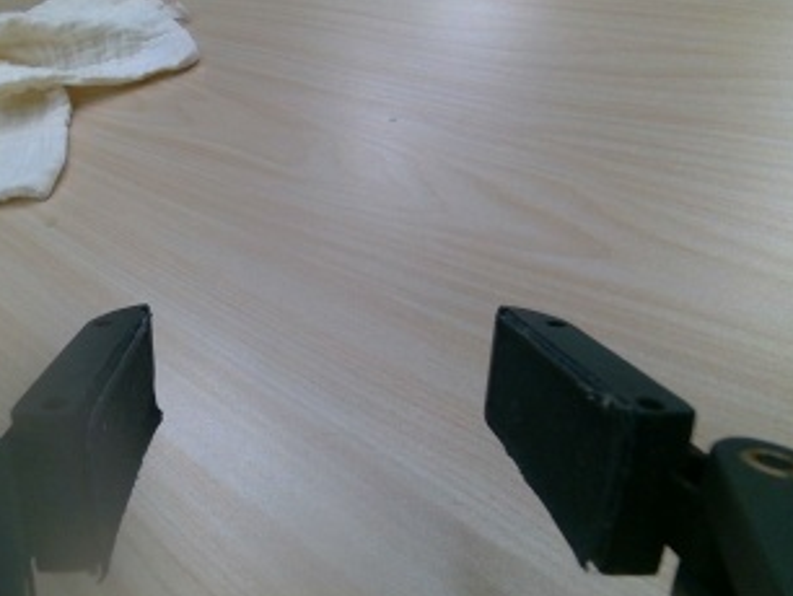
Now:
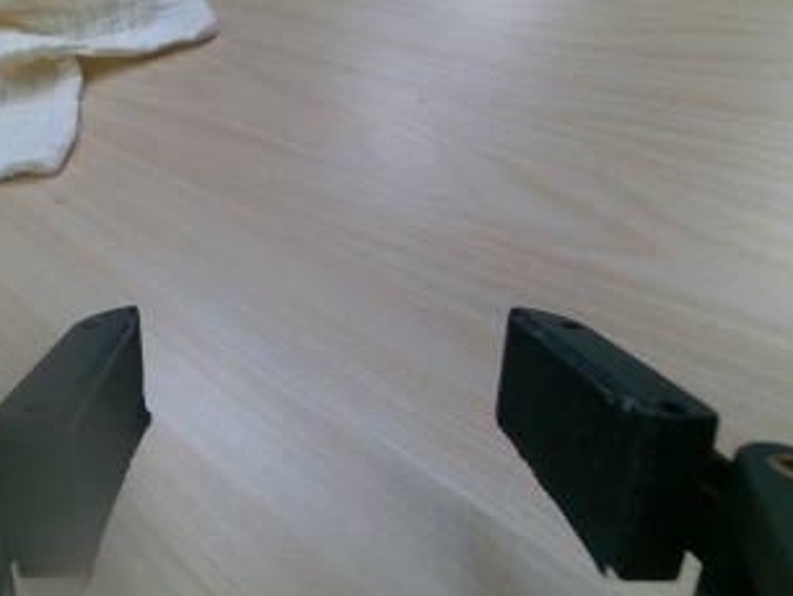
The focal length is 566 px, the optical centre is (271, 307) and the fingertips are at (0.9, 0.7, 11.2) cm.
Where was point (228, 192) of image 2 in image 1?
[212, 210]
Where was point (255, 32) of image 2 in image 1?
[235, 59]
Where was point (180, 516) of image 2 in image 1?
[170, 514]
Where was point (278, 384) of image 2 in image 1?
[261, 387]
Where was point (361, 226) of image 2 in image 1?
[337, 238]
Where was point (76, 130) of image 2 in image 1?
[65, 156]
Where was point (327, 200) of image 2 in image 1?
[305, 215]
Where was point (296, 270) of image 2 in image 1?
[277, 281]
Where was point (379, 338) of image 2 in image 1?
[355, 341]
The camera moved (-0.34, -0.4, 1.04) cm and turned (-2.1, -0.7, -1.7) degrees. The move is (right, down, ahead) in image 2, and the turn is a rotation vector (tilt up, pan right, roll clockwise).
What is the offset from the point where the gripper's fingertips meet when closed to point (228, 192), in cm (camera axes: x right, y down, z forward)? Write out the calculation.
In image 1: (212, 210)
Lens distortion: small
Corrected for the turn = (212, 210) rotated by (2.1, 0.7, 1.7) degrees = (222, 187)
Parallax in x = 222 - 228 = -6 px, too small to triangulate
Depth ≈ 22.7 cm
Right of the camera = (x - centre x) × depth / focal length = (228 - 271) × 22.7 / 566 = -1.7 cm
Down from the camera = (y - centre y) × depth / focal length = (192 - 307) × 22.7 / 566 = -4.6 cm
Offset = (right, down, depth) - fingertips = (-1.7, -4.6, 22.7) - (0.9, 0.7, 11.2) = (-2.6, -5.3, 11.5) cm
Would closing now pinch that exact spot? no
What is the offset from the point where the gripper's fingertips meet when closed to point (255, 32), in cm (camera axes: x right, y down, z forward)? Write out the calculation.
In image 1: (235, 59)
Lens distortion: small
Corrected for the turn = (235, 59) rotated by (2.1, 0.7, 1.7) degrees = (249, 33)
Parallax in x = 249 - 255 = -6 px, too small to triangulate
Depth ≈ 31.5 cm
Right of the camera ≈ -0.9 cm
Down from the camera ≈ -15.5 cm
Offset = (right, down, depth) - fingertips = (-0.9, -15.5, 31.5) - (0.9, 0.7, 11.2) = (-1.8, -16.2, 20.3) cm
Would closing now pinch that exact spot? no
